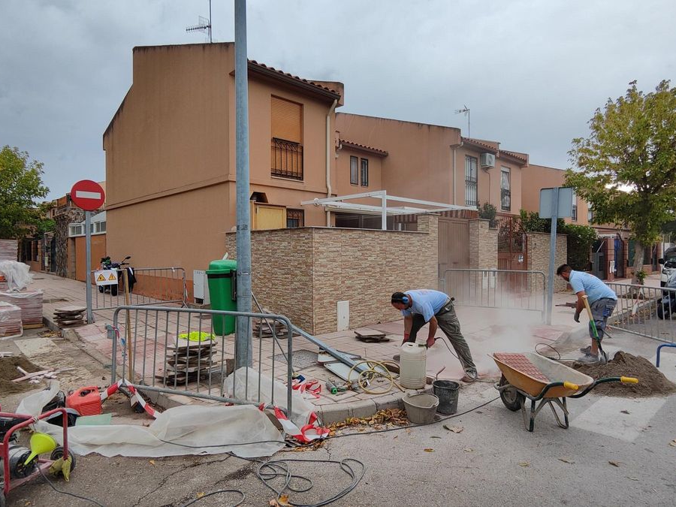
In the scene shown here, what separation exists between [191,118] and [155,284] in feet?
17.4

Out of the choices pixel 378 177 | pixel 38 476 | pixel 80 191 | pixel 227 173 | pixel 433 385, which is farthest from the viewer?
pixel 378 177

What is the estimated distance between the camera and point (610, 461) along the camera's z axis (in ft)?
11.8

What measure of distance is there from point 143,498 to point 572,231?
1782 cm

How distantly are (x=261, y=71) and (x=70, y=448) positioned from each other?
1007 cm

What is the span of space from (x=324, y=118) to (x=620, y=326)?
9934mm

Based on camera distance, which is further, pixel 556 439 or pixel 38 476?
pixel 556 439

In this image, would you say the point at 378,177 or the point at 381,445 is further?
the point at 378,177

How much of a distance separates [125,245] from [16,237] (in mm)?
19304

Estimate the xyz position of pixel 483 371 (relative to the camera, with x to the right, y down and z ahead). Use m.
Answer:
(2.16, 1.75, 6.24)

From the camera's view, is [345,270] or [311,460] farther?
[345,270]

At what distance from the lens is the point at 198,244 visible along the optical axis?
12161mm

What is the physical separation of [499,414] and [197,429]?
3.21 m

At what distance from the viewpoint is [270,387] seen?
455 centimetres

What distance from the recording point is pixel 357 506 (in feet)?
9.74

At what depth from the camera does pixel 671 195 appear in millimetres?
12287

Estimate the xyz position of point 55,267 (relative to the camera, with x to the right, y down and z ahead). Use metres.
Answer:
(-17.91, 0.86, 27.02)

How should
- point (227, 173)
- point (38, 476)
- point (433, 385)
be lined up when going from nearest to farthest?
point (38, 476)
point (433, 385)
point (227, 173)

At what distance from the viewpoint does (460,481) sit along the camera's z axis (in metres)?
3.28

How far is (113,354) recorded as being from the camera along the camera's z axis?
5075 millimetres

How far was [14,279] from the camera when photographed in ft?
31.2

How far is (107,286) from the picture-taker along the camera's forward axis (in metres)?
15.8

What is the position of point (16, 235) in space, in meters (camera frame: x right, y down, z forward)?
(-20.65, -1.16, 27.46)
